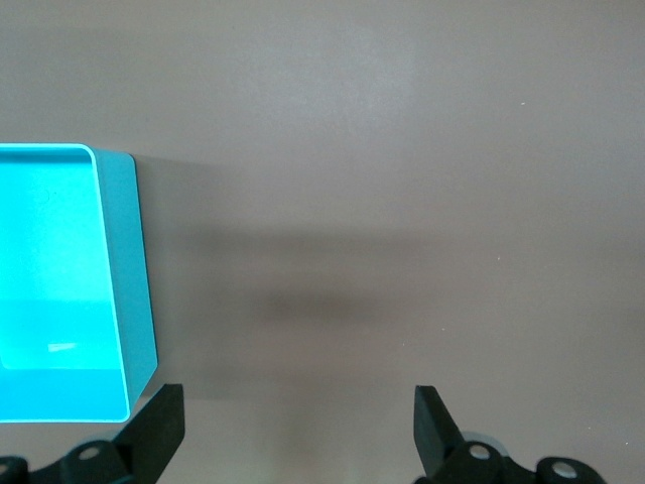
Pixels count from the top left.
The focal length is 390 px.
1. What's the range from the camera to the spot at pixel (557, 189)? Measure in cm. Leave out the unit.
49.2
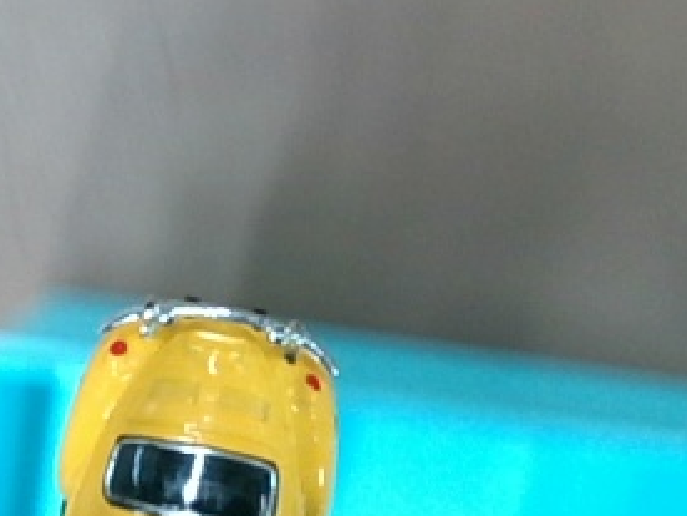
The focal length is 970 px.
2. What's the range from the camera to the spot at pixel (456, 173)? Measure in cm. Leave out the unit.
36.0
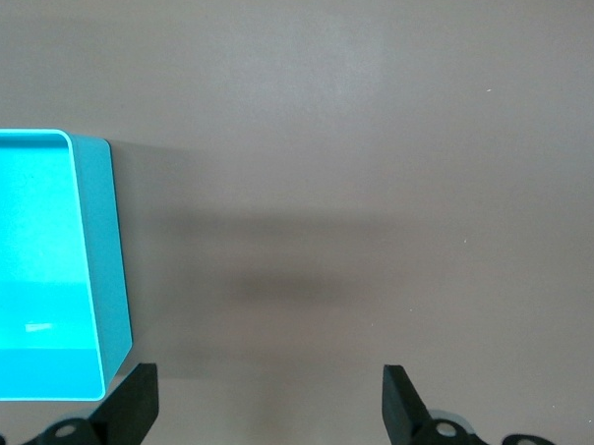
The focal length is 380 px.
3. What's the range from the camera to the spot at pixel (447, 251)? Measure in cm. Leave out the unit.
51.9
